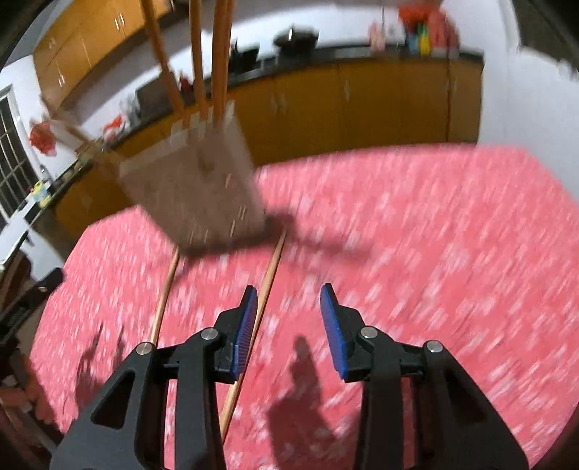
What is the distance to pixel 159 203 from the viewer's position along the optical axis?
203 mm

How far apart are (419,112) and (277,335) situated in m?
1.572

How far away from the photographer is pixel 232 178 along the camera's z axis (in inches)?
7.55

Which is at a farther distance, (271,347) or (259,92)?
(259,92)

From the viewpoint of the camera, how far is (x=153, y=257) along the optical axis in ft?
0.941

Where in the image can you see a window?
(11, 152)

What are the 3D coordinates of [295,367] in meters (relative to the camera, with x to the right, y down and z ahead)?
(0.005, 0.103, 0.151)

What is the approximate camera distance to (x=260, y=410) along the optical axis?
5.12 inches

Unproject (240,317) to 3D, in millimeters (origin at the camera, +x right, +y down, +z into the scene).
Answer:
(-21, 35, 89)

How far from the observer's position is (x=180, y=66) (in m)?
1.268

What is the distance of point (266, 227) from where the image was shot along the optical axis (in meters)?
0.270

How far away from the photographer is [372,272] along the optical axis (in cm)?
19.4

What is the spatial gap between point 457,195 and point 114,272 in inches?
21.08

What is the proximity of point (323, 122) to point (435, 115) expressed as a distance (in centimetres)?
81.3

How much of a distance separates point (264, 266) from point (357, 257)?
3.74 inches

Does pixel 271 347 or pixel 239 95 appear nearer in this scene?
pixel 271 347

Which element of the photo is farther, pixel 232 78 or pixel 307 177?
pixel 232 78

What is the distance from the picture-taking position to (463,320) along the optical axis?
0.134 meters
